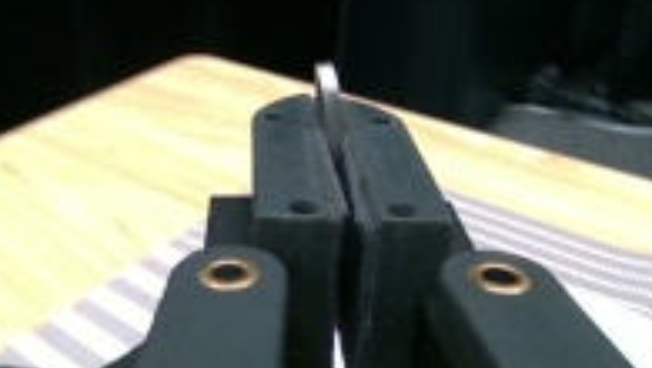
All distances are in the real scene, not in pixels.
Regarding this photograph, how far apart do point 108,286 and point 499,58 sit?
5.091ft

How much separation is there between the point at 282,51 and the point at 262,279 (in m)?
1.575

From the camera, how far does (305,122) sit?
0.344 ft

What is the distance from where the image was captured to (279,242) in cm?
8.0

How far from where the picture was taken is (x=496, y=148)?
0.522m

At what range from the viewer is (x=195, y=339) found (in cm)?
6.1

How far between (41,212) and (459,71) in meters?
1.293

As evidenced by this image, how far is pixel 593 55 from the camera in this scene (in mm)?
2124

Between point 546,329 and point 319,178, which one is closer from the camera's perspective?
point 546,329

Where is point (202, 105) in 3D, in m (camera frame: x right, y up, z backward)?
(-0.100, 0.063, -0.573)

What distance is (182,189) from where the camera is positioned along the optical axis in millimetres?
469

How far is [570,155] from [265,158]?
182.4cm

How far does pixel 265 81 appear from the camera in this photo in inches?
24.14

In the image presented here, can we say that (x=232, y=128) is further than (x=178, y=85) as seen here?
No

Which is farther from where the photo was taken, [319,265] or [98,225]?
[98,225]

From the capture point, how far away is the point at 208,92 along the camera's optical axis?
59.8cm

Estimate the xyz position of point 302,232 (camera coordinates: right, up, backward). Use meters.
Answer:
(-0.003, -0.005, -0.079)

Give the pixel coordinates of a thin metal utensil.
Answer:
[326, 81]
